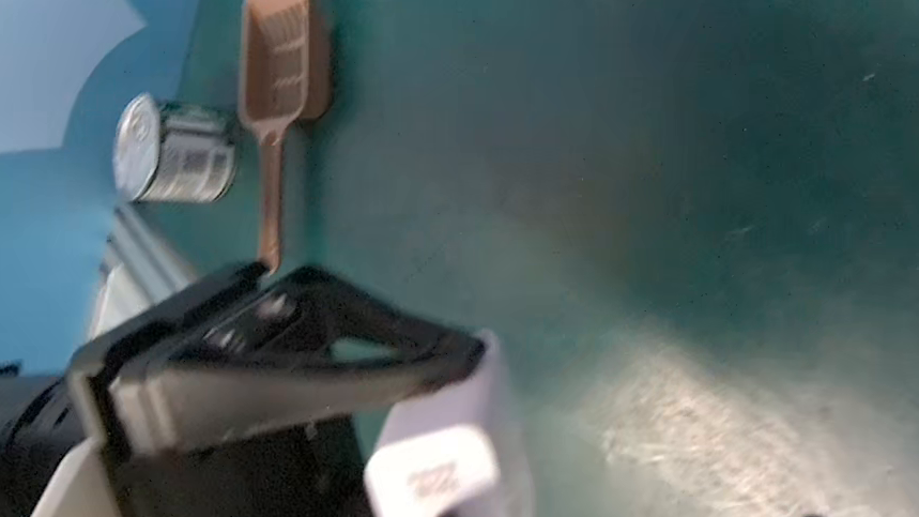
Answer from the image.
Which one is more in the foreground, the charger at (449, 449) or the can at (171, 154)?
the charger
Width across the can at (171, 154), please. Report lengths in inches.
around 3.6 in
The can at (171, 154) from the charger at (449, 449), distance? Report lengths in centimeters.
around 47.8 cm
